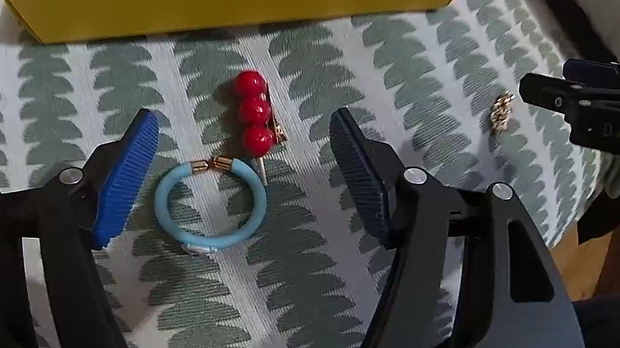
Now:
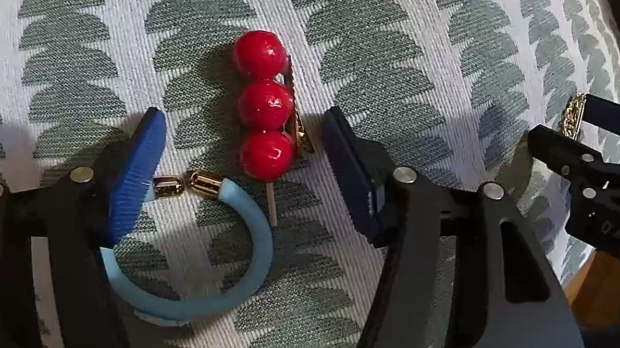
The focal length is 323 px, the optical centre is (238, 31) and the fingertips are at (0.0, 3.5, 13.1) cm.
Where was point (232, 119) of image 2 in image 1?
[236, 123]
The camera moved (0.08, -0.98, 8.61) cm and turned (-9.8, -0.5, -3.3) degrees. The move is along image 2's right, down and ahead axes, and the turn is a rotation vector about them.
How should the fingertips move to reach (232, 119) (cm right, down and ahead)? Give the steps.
Same point in image 1: (236, 123)
Lens distortion: small
Corrected for the turn = (236, 123) rotated by (9.8, 0.5, 3.3) degrees = (235, 65)
Disparity in y = 65 - 119 = -54 px
Pixels from centre = 65 - 31 = 34 px
Depth = (focal length * move down - pixels from centre * move ahead) / disparity = (323 * (-0.98) - 34 * 8.61) / (-54) = (-316.54 - 292.74) / (-54) = -609.28 / (-54) = 11.3 cm
Right of the camera = (x - centre x) * depth / focal length = (232 - 238) * 11.3 / 323 = -0.2 cm
Down from the camera = (y - centre y) * depth / focal length = (119 - 31) * 11.3 / 323 = 3.1 cm
Offset = (right, down, depth) - fingertips = (-0.2, 3.1, 11.3) - (0.0, 3.5, 13.1) = (-0.2, -0.4, -1.8) cm
Would closing now pinch that exact spot? yes
